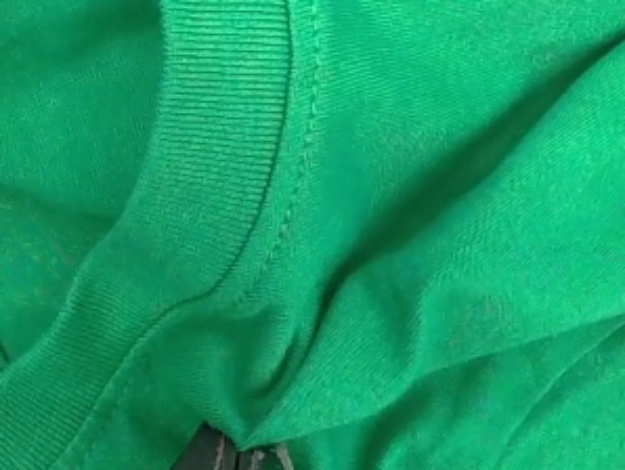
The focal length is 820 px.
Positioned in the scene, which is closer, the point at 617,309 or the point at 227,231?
the point at 227,231

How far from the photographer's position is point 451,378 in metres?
0.148

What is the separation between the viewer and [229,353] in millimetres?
132

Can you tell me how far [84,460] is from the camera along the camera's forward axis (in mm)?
137

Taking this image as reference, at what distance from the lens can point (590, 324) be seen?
0.155 meters

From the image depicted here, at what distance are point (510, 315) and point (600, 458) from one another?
0.137ft

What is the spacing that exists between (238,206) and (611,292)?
0.069 metres

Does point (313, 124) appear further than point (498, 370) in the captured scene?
No

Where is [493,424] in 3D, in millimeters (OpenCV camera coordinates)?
(34, 35, 150)

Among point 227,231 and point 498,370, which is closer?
point 227,231

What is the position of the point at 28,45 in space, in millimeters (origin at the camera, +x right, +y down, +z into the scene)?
(-45, -30, 129)

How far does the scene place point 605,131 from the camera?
0.141m

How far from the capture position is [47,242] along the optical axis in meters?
0.139

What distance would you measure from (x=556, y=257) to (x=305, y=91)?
0.053m

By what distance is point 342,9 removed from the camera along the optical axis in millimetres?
128

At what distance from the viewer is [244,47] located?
0.395 feet

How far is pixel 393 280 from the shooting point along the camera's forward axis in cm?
13.7

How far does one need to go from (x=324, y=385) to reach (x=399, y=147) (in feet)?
0.135

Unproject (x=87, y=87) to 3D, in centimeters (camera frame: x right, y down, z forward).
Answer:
(-3.6, -2.4, 13.3)

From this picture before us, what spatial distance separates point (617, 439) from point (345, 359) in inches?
2.49
